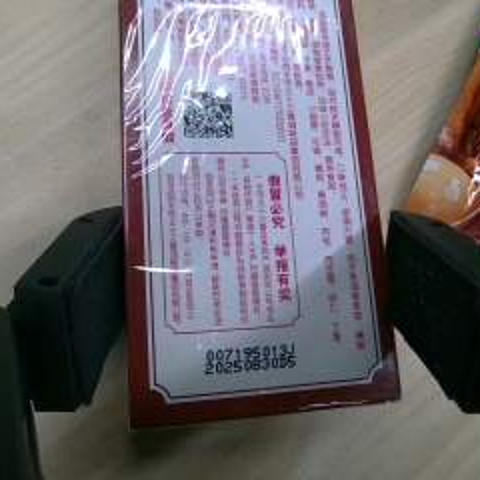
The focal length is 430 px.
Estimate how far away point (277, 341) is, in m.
0.082
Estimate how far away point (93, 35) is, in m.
0.120
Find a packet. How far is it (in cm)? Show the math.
Pixel: (263, 337)
Edge pixels: (127, 214), (375, 203)
Apparent size = √((375 - 127)² + (214 - 203)²) = 248 px
Physical size ≈ 5.1 cm
Depth = focal length · physical size / apparent size = 430 · 5.1 / 248 = 8.8 cm
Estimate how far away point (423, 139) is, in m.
0.133
